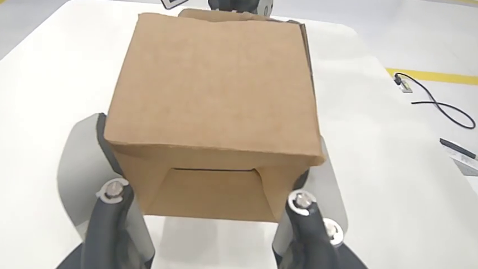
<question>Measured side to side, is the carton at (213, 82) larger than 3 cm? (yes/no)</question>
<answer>Yes</answer>
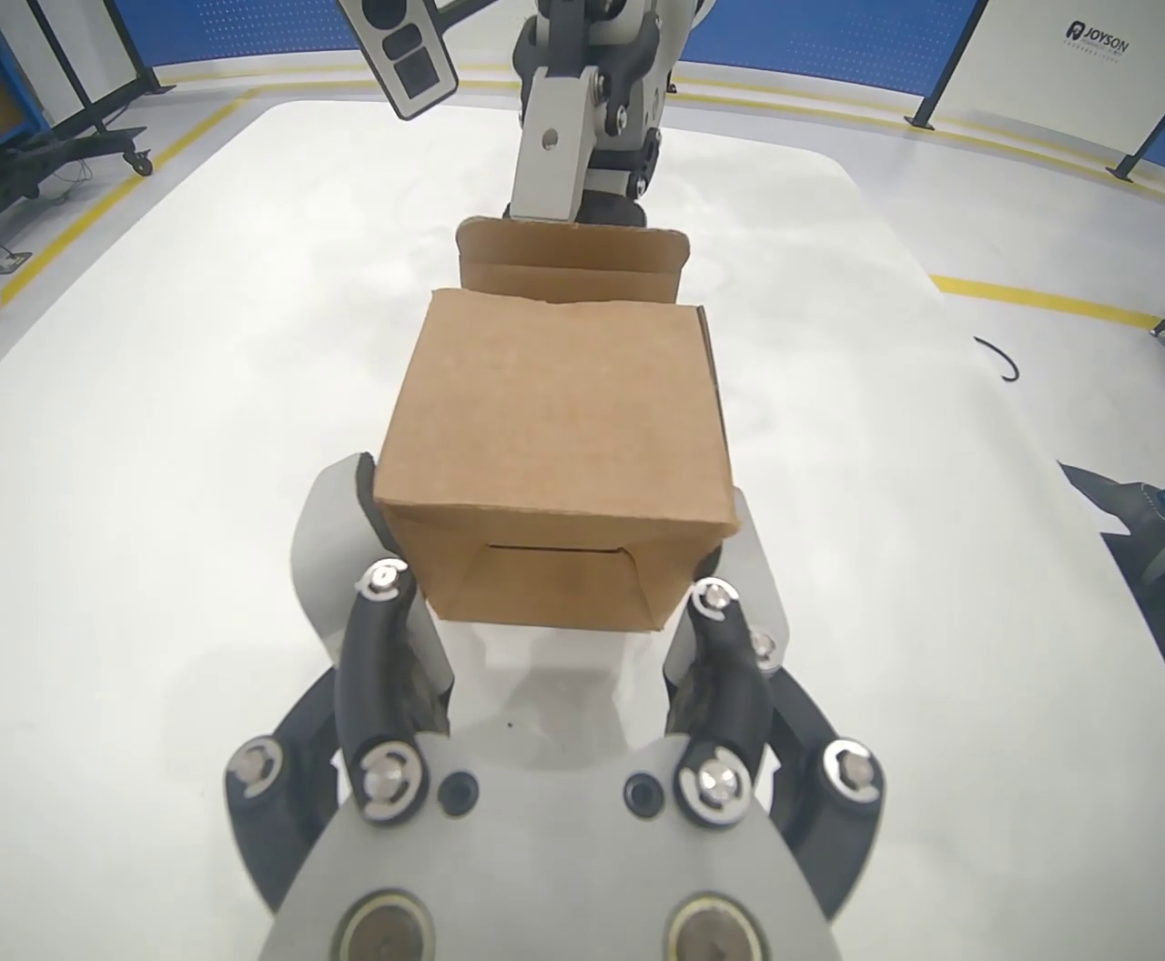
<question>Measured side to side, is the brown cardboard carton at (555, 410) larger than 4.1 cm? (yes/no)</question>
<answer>Yes</answer>
